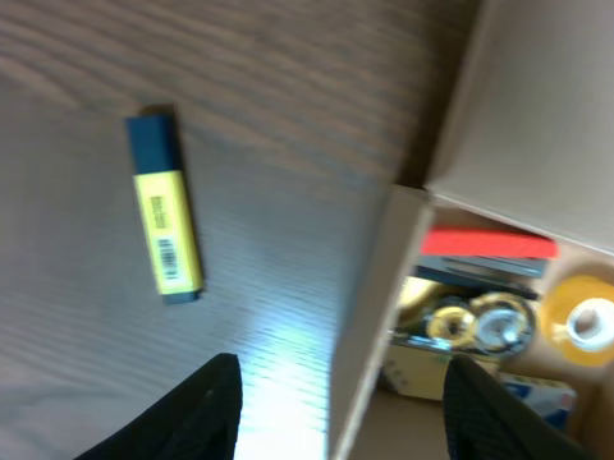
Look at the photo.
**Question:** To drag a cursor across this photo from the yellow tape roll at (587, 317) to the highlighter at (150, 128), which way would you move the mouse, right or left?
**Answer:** left

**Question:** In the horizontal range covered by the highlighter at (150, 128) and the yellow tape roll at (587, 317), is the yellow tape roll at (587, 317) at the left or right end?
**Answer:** right

